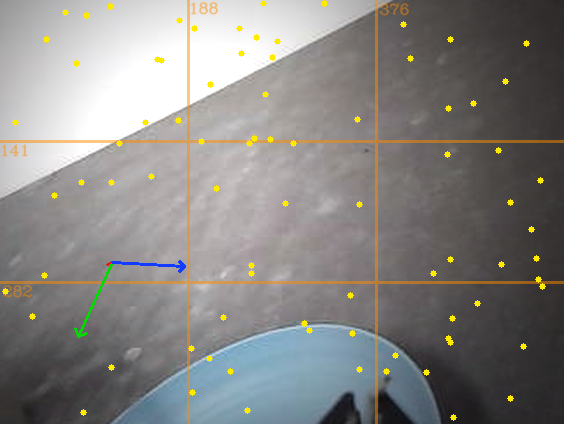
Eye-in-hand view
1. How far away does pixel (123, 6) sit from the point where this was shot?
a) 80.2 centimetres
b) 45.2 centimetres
a
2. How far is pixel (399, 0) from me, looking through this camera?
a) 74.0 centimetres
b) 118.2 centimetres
a
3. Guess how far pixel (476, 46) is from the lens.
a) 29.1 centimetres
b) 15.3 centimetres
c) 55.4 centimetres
c
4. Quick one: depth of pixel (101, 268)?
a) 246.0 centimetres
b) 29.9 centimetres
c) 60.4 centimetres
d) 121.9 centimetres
c
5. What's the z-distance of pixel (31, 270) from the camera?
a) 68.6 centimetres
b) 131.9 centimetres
a
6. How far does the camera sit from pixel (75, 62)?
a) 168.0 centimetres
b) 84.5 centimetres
b
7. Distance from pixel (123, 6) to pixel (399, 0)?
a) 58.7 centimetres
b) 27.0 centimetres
b
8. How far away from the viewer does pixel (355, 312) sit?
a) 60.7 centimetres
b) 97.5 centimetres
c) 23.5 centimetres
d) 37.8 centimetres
d
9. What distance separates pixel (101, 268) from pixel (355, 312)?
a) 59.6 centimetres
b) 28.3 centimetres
b
